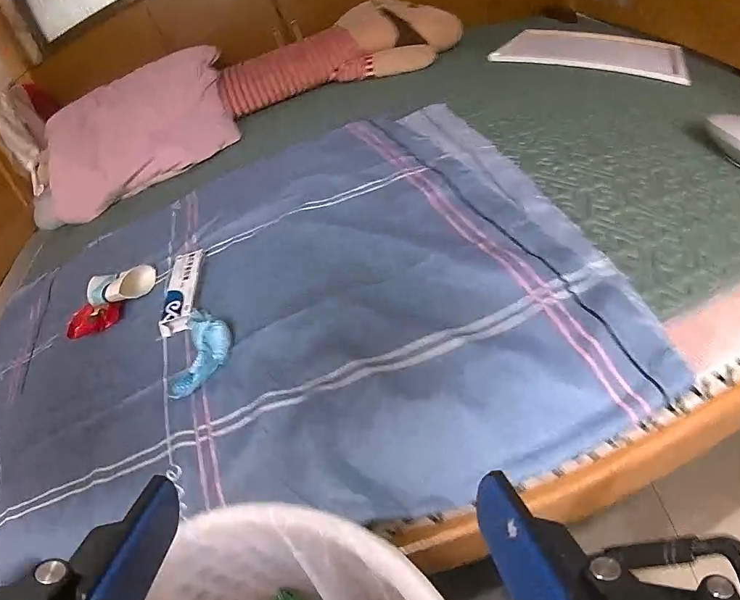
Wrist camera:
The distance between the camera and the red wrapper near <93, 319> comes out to twenty inches.
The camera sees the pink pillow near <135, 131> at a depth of thirty-six inches.
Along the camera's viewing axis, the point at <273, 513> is nine inches out.
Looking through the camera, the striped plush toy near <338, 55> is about forty-two inches away.
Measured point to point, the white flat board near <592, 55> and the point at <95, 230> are forty-nine inches apart.
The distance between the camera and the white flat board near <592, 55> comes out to thirty-six inches.
